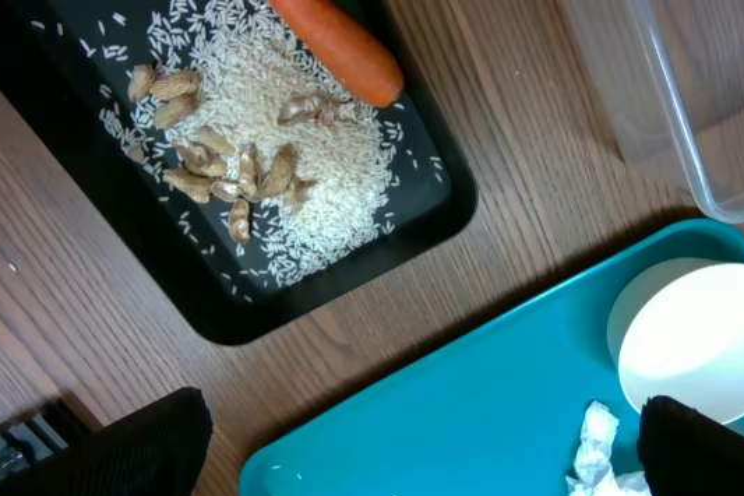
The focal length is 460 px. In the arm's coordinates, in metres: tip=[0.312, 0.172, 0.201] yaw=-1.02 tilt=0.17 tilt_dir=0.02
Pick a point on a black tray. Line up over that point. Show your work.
Black tray: pixel (35, 62)
Where the gripper would land: (397, 206)
Offset right in the image ~ -0.195 m
Offset up in the image ~ 0.081 m
Image right, in the arm's axes = (cos(yaw), sin(yaw)) = (cos(-1.02), sin(-1.02)) = (0.523, -0.852)
Image up, in the arm's axes = (-sin(yaw), cos(yaw)) = (0.852, 0.523)
Move = offset right * image right + offset up * image up = -0.195 * (0.523, -0.852) + 0.081 * (0.852, 0.523) = (-0.033, 0.209) m
Goal = tip + move = (0.312, 0.172) + (-0.033, 0.209) = (0.279, 0.381) m
Distance to move = sqrt((-0.033)**2 + 0.209**2) = 0.212 m
Already lined up (within 0.02 m)? 0.212 >= 0.02, so no
